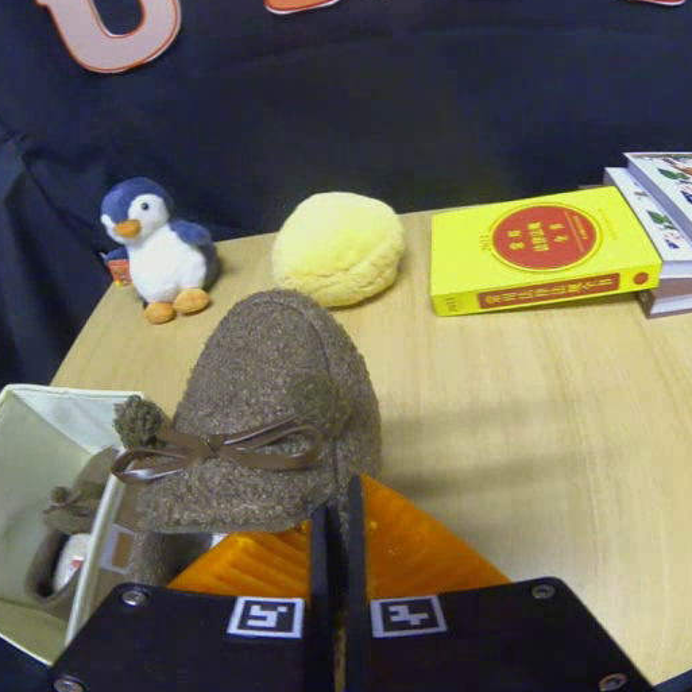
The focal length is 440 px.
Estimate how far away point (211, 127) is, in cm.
71.3
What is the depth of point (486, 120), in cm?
60.5
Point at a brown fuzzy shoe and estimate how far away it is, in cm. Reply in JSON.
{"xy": [267, 406], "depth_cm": 14.9}
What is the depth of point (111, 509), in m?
0.218
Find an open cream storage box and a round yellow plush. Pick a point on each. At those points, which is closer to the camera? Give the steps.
Open cream storage box: pixel (6, 474), depth ≈ 30.2 cm
Round yellow plush: pixel (337, 247), depth ≈ 49.5 cm
Comparison: 30.2 < 49.5
Answer: open cream storage box
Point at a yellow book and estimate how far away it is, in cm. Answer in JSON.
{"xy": [542, 255], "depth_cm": 45.4}
